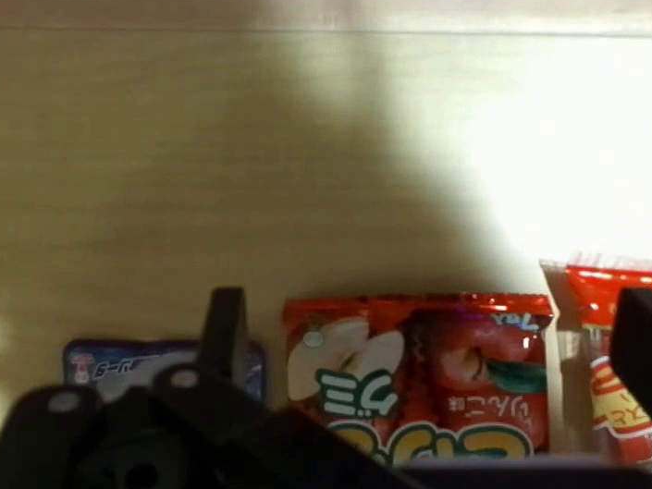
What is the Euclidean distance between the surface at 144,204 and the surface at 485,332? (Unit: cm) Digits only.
14.3
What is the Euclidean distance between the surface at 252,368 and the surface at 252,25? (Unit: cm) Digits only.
13.7
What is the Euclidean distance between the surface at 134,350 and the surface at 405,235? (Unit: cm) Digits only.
11.7
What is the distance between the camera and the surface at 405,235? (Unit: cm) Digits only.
26.5
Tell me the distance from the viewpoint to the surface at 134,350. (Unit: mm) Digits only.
269
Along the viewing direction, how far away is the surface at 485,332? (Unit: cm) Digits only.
24.9
